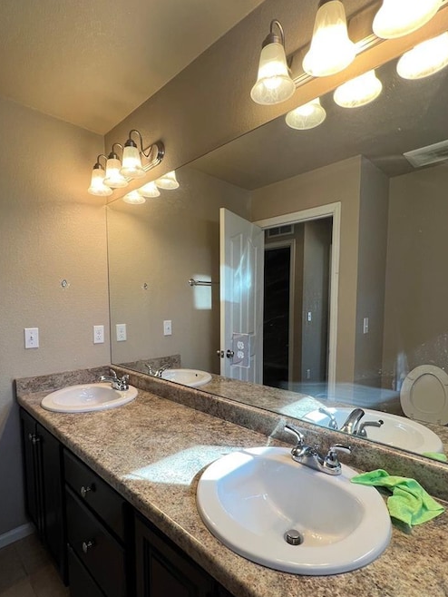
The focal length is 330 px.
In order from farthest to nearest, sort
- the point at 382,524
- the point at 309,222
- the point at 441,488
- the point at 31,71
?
the point at 31,71 → the point at 309,222 → the point at 441,488 → the point at 382,524

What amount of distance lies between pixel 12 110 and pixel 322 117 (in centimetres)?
160

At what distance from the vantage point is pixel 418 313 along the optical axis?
1010mm

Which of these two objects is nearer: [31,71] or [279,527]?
[279,527]

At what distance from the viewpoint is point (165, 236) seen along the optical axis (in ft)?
6.30

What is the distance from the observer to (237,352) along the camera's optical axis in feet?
5.06

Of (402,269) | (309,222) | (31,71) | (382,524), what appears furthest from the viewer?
(31,71)

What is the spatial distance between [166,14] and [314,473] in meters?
1.68

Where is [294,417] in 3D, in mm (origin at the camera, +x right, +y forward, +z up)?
(256, 1170, -444)

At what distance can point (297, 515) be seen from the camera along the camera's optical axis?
0.87 m

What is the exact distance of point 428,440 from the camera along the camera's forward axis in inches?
36.7

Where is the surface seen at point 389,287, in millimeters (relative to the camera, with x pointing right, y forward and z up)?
(536, 1091, 29)

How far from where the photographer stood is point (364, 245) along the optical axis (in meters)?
1.17

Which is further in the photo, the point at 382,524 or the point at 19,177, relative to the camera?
the point at 19,177

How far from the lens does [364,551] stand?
60 centimetres

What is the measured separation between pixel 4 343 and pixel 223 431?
4.24 feet

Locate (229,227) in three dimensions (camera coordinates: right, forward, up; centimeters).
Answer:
(2, 159, 33)

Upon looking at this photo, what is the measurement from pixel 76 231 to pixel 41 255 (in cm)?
26

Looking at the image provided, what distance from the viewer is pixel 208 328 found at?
5.48 ft

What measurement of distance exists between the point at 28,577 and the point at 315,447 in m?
1.61

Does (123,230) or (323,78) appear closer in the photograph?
(323,78)

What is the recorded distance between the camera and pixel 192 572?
0.68 meters

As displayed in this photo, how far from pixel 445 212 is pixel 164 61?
1.33 metres
